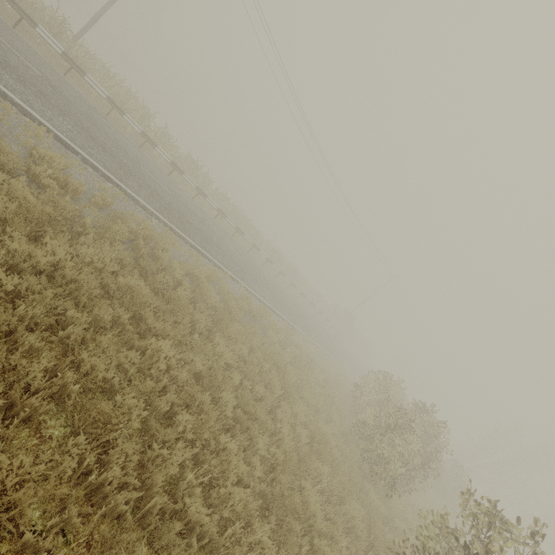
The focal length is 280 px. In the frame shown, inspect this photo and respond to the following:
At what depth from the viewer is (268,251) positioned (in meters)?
26.1

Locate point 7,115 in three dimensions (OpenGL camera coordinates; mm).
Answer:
(-6605, 3954, -6785)

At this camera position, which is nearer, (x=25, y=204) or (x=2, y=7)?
(x=25, y=204)

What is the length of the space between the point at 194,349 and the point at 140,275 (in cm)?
245

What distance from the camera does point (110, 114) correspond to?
51.7 ft

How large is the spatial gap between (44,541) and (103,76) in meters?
19.8

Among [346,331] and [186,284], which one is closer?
[186,284]

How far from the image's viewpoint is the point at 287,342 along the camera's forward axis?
41.7 feet

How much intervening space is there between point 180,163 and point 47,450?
20.1 m

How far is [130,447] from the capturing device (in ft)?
11.7

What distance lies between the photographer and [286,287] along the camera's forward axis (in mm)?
26359

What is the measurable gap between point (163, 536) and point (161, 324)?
328 cm

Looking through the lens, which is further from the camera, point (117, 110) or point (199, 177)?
point (199, 177)

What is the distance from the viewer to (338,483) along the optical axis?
7.62 metres

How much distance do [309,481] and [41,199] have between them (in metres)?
7.96

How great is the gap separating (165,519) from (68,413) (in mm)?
1820

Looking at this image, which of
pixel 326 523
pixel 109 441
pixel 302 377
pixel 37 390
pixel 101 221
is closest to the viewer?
pixel 37 390

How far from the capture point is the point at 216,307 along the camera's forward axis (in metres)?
9.21

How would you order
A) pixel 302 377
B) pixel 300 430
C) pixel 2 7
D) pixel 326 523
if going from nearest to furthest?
pixel 326 523
pixel 300 430
pixel 302 377
pixel 2 7

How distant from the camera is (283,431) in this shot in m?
6.74

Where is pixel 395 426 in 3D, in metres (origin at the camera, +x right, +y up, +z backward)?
(4.40, -5.56, -10.38)
